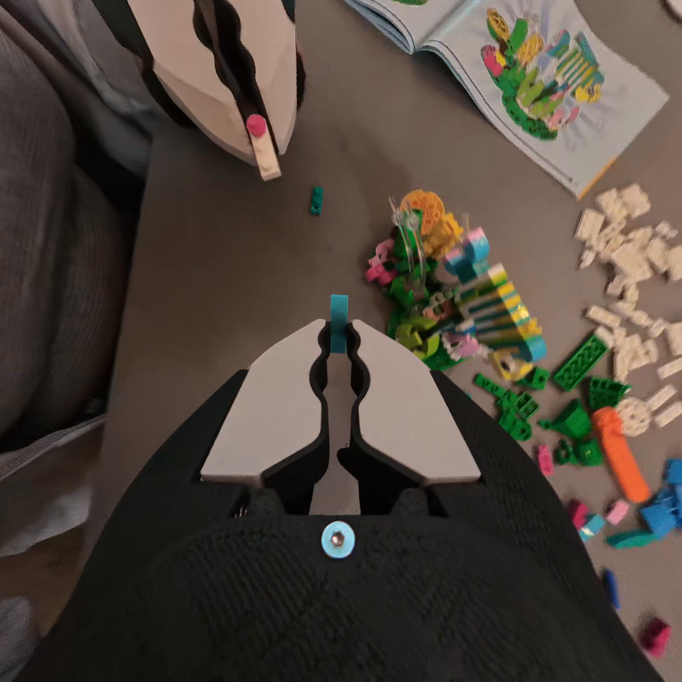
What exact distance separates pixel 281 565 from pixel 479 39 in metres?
0.359

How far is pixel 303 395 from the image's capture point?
0.085 meters

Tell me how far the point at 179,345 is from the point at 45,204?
13.1 centimetres

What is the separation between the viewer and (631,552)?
0.216m

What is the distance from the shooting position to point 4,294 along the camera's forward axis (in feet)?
0.588

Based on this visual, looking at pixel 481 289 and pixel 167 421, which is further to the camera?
pixel 167 421

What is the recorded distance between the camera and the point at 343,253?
234 mm

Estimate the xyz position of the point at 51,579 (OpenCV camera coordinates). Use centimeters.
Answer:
(-27.3, 22.5, 27.0)

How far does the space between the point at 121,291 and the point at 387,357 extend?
0.284 meters

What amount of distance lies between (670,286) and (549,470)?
0.595 ft

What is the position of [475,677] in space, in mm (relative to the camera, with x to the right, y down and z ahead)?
(17, 43, 37)

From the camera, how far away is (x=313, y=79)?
0.248 m

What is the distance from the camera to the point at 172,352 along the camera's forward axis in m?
0.225

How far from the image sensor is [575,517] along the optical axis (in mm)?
211

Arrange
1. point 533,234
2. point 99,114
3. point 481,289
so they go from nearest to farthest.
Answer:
1. point 481,289
2. point 533,234
3. point 99,114

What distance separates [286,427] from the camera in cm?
7.5

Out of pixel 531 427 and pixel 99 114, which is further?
pixel 99 114
